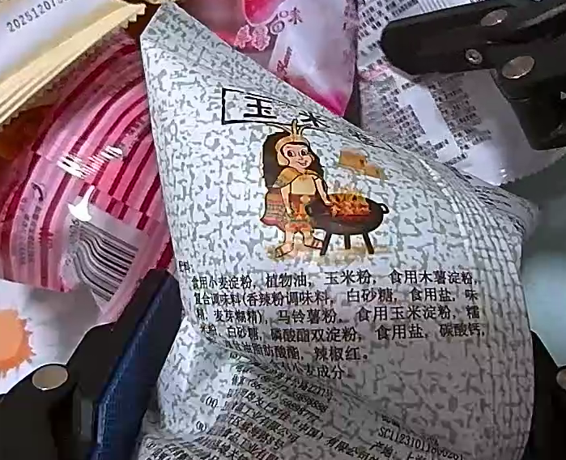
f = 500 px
### camera to pixel (552, 69) distance pls
I need it in m. Round it.
0.08 m.

### Depth estimate for pixel (100, 432), please. I need it in m. Round it.
0.07 m.

### How far back from the lens is pixel (457, 381) (m)? Round it.
0.07 m.

### Check: pixel (250, 338) nearer than 0.1 m to camera? Write 1 for yes and 0 for no.
1

### How far away from the viewer does pixel (335, 36) sit (m)? Round it.
0.14 m.

### Could you tell me how far apart pixel (238, 170) and pixel (335, 36) really are (m)? Round it.
0.07 m.

### What's the camera depth reading for pixel (238, 170) (m)? Round it.
0.09 m.

### What is the depth value of pixel (181, 141) (m)? Round it.
0.09 m.

